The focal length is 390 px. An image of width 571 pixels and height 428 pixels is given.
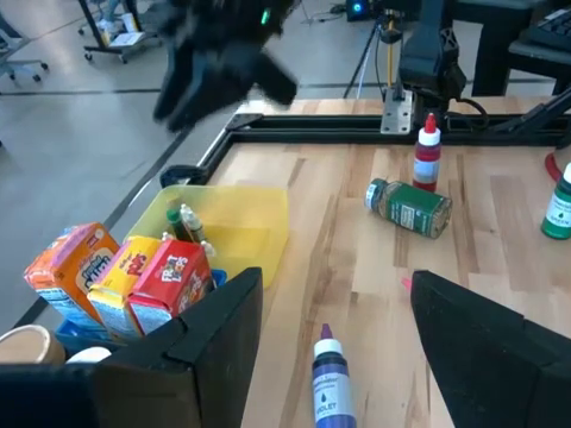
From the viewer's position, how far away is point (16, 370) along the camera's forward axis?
0.036 meters

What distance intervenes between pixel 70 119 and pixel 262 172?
3.201 meters

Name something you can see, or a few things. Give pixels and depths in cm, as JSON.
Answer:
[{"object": "purple-label bottle", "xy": [330, 379], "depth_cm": 36.4}]

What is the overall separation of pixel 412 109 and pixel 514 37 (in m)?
0.286

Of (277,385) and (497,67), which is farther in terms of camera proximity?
(497,67)

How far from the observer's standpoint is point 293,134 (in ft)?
2.534

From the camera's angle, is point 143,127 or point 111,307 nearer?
point 111,307

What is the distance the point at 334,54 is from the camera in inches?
137.27

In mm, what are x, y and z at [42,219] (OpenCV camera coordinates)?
(-1376, 31, 2227)

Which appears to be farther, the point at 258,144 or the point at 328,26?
the point at 328,26

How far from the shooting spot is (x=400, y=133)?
2.281 feet

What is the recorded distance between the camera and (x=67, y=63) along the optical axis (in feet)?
14.987

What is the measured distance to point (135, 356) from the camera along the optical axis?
61 millimetres

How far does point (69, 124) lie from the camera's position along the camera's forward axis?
3.210 m

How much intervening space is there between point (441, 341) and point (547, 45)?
826 mm

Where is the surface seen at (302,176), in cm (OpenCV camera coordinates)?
(3.2, -6.8, 69.6)

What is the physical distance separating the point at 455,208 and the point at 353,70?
2809mm

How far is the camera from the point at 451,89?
591 mm
